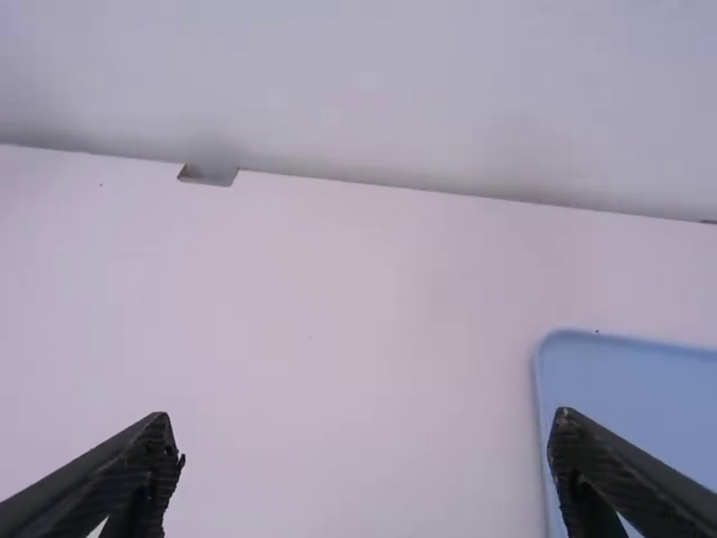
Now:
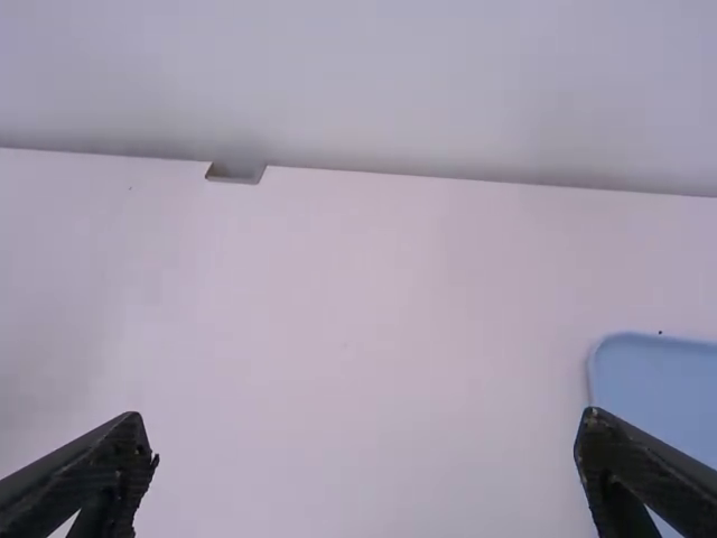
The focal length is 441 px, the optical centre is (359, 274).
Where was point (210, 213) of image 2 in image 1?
[181, 212]
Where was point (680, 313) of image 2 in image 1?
[613, 315]
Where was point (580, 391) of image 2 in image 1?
[526, 385]
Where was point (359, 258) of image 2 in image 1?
[325, 258]
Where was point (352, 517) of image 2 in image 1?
[313, 496]
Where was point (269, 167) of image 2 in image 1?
[241, 171]
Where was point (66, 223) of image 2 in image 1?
[32, 216]
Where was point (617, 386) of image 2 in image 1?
[558, 377]
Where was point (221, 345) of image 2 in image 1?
[189, 336]
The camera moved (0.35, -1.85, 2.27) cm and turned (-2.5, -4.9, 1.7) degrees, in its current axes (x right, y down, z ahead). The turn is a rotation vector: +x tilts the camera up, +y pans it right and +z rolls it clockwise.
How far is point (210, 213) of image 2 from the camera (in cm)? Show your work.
Match in image 1: (181, 212)
Lens distortion: small
Without the rotation = (181, 212) rotated by (2.5, 4.9, -1.7) degrees = (220, 199)
Shift in y = 199 - 213 = -14 px
Pixels from centre = 199 - 274 = -75 px
Depth = (focal length * move down - pixels from centre * move ahead) / shift = (441 * (-1.85) - (-75) * 2.27) / (-14) = (-815.85 - (-170.25)) / (-14) = -645.6 / (-14) = 46.1 cm
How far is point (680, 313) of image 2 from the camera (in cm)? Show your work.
Match in image 1: (613, 315)
Lens distortion: small
Without the rotation = (613, 315) rotated by (2.5, 4.9, -1.7) degrees = (666, 289)
Shift in y = 289 - 313 = -24 px
Pixels from centre = 289 - 274 = 15 px
Depth = (focal length * move down - pixels from centre * move ahead) / shift = (441 * (-1.85) - 15 * 2.27) / (-24) = (-815.85 - 34.05) / (-24) = -849.9 / (-24) = 35.4 cm
